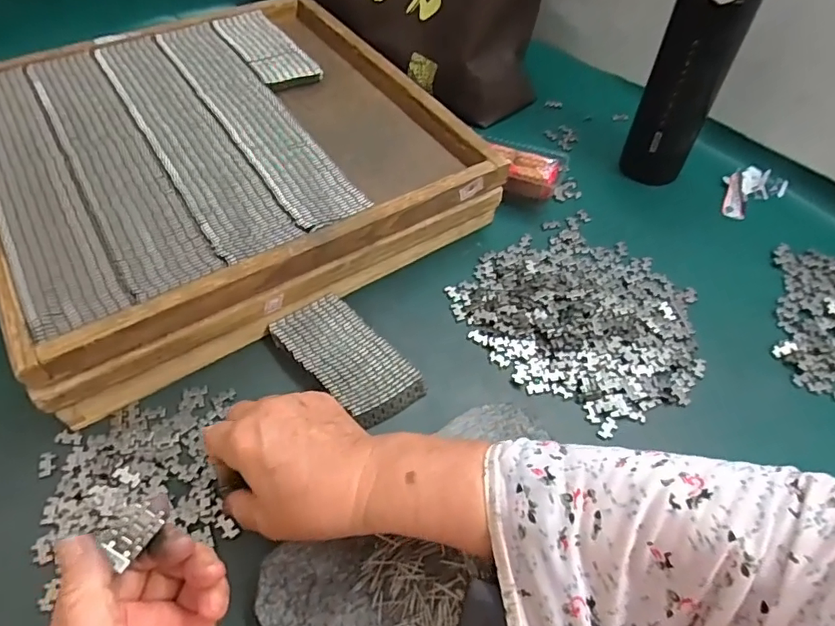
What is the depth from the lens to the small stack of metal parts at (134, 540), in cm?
26.4
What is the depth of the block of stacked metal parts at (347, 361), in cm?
41.9
